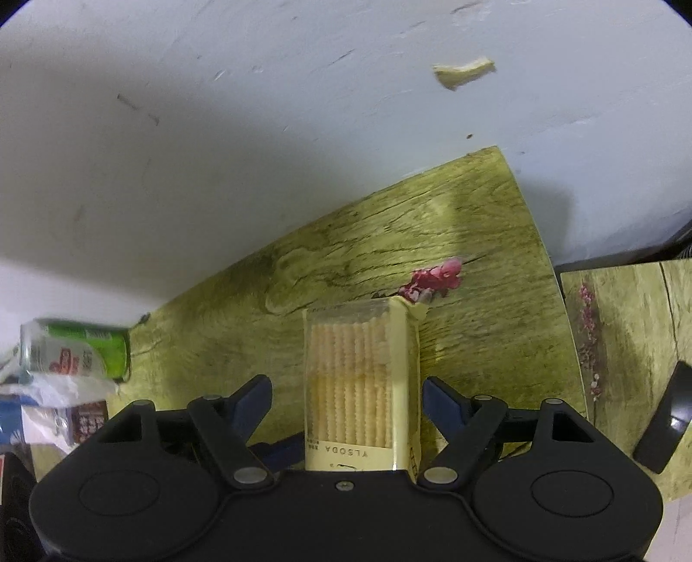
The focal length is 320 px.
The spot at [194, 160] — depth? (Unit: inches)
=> 5.7 inches
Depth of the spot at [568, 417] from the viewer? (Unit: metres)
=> 0.071 metres
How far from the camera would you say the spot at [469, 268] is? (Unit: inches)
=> 6.8 inches
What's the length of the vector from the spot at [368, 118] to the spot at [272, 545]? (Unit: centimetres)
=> 16.7 centimetres
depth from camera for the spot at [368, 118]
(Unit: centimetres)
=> 14.2 centimetres
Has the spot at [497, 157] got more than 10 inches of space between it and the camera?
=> nope
